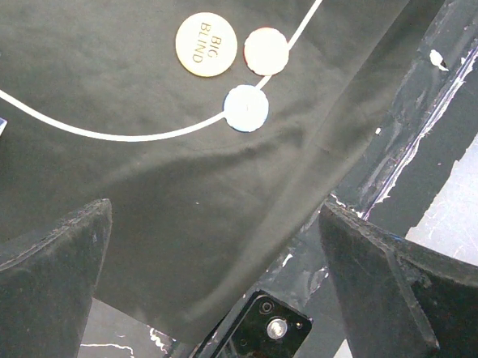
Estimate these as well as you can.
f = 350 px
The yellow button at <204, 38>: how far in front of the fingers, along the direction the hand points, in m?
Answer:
~0.181 m
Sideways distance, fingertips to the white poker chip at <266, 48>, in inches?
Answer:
Right 1.7 in
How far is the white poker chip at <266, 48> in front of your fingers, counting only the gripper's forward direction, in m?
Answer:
~0.186 m
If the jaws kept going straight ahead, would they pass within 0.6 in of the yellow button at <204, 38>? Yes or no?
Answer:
No
